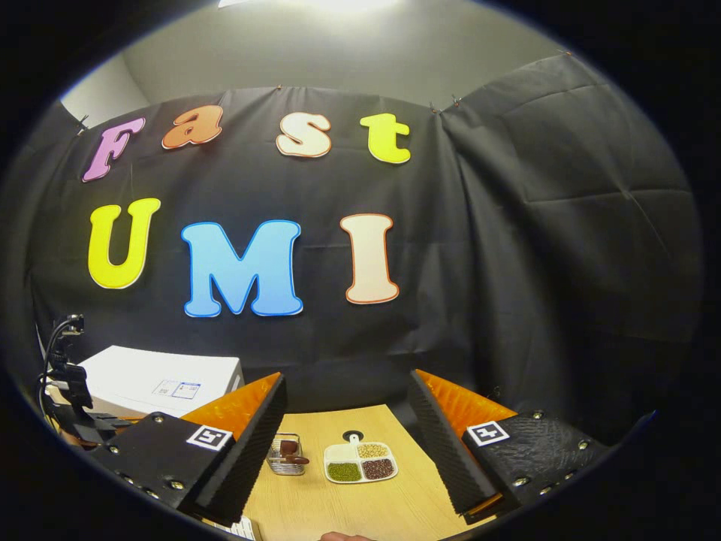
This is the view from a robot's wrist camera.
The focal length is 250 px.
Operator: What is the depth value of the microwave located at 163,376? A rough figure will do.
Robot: 32 centimetres
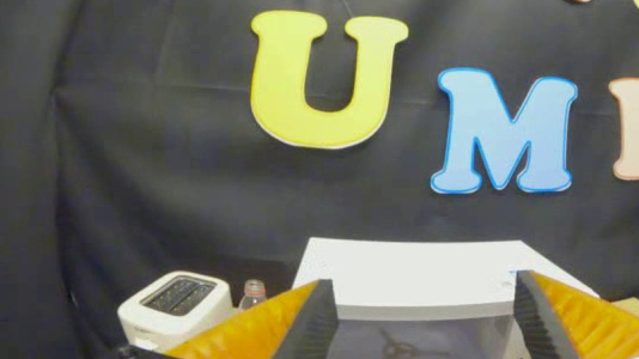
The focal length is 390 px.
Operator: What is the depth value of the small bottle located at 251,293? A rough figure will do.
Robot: 59 centimetres
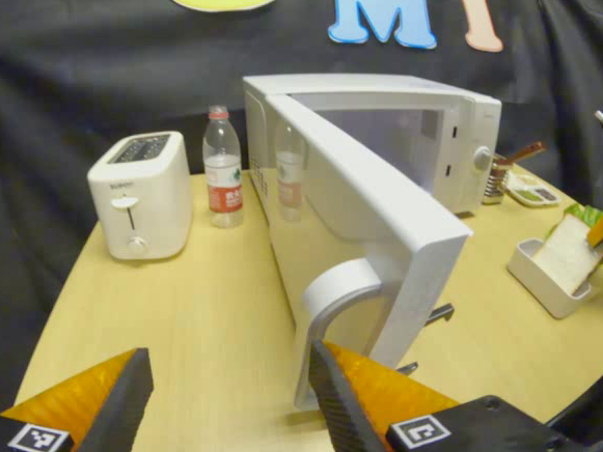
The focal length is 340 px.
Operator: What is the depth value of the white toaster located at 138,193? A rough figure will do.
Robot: 42 centimetres
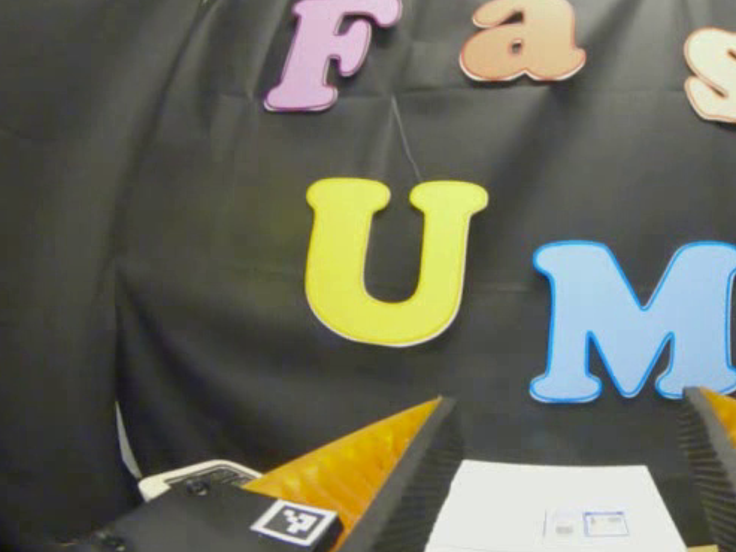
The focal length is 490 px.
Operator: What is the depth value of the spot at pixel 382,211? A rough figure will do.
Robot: 88 centimetres
